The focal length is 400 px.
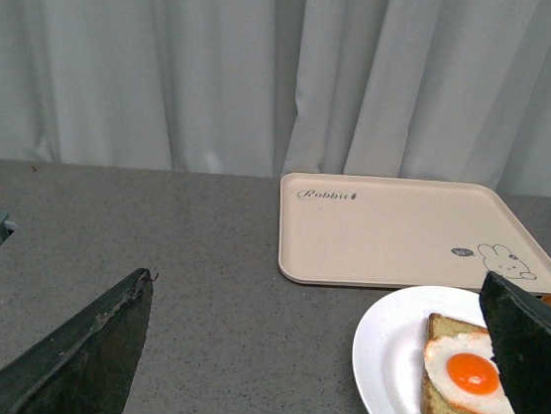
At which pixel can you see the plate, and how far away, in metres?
[385, 348], 0.396 metres

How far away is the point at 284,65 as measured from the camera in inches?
23.99

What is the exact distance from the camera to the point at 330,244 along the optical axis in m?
0.554

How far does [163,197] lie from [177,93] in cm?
16.7

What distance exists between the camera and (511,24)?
562mm

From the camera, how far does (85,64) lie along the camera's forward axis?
1.994 ft

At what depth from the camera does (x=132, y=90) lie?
0.632 metres

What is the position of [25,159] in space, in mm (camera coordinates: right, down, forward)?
(-449, -85, 705)

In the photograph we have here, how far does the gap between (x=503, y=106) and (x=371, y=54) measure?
237 mm

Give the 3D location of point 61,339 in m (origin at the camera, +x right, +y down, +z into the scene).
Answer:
(-0.039, 0.024, 0.071)

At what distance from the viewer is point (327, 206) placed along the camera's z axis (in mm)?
639

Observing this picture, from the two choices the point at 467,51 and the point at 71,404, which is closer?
the point at 71,404

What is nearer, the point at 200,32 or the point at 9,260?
the point at 9,260

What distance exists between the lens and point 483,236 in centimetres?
60.0

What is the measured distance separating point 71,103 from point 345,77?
0.443m

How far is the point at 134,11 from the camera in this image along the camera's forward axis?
0.566 m

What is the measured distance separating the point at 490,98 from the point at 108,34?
0.594 m

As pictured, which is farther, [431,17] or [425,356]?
[431,17]
